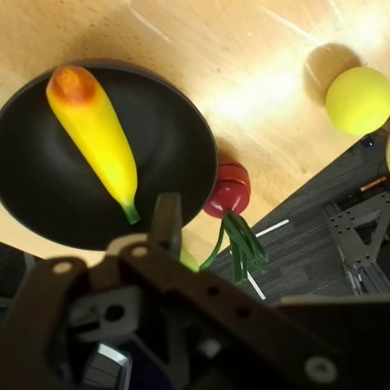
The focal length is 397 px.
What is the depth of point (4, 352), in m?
0.08
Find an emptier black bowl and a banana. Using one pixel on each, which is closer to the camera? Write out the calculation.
Emptier black bowl: at (42, 163), depth ≈ 32.8 cm
Banana: at (98, 141), depth ≈ 27.3 cm
Depths: 27.3 < 32.8
Closer: banana
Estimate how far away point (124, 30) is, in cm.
30.6
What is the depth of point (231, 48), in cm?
33.6
